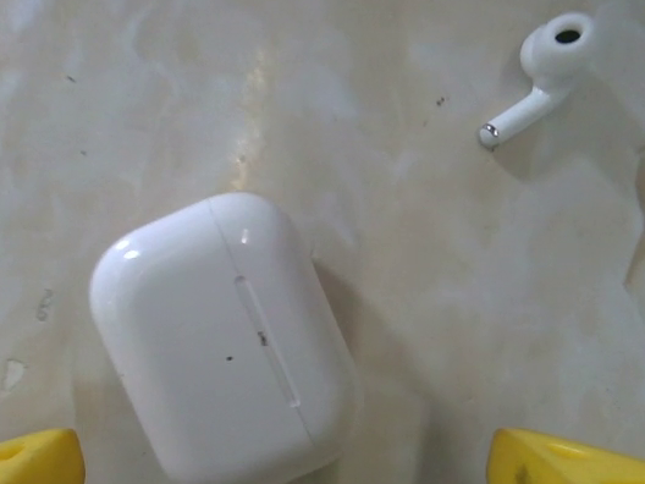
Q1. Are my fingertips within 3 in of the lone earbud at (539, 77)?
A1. No.

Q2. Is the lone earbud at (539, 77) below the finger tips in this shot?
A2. No.

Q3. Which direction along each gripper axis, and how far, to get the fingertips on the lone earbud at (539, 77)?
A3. 2.4 in to the right, 2.6 in up and 2.2 in forward.

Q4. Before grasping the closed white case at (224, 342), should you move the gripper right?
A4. No.

